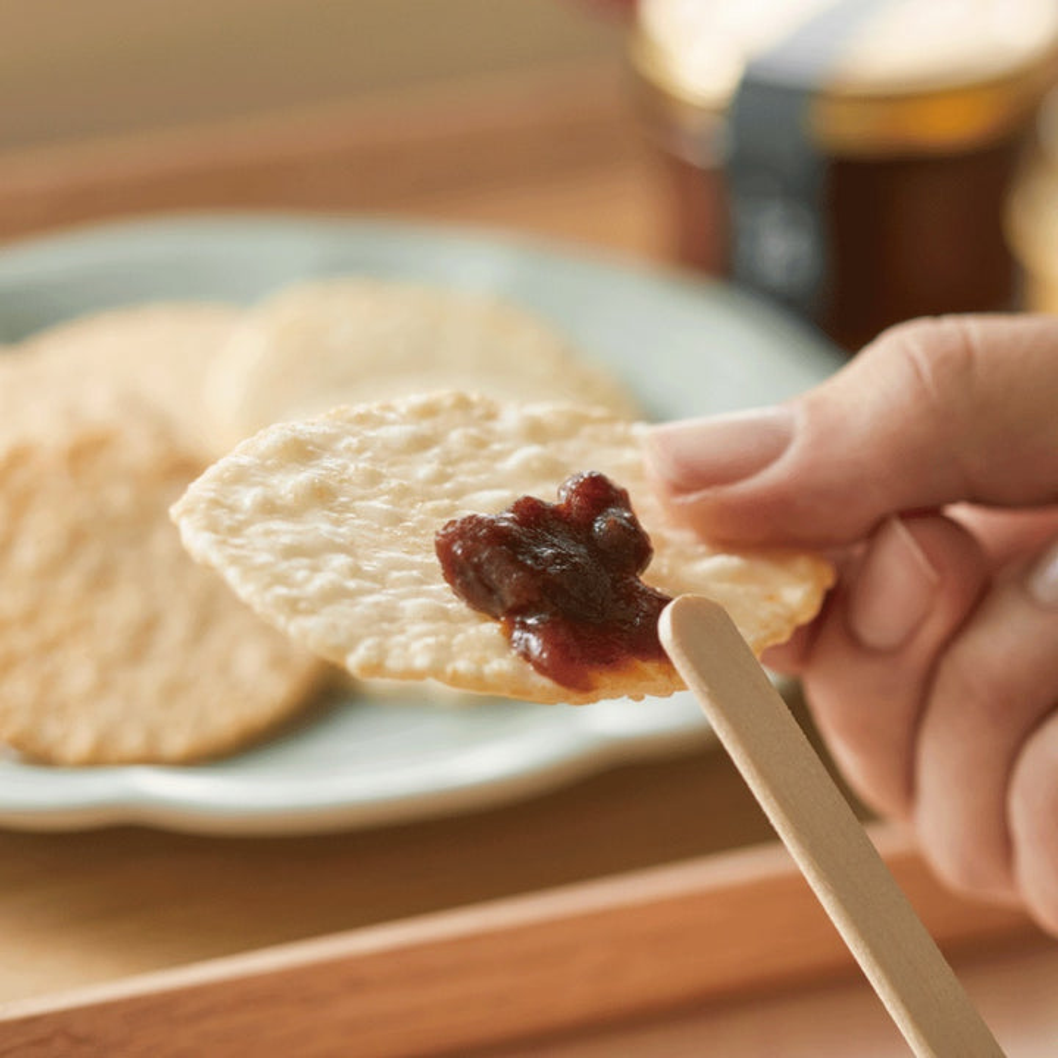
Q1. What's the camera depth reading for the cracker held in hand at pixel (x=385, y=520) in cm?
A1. 23.4 cm.

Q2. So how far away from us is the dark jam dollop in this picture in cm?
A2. 23.0 cm.

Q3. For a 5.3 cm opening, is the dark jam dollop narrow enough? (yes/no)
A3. Yes.

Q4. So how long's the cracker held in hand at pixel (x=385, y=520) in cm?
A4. 6.5 cm.

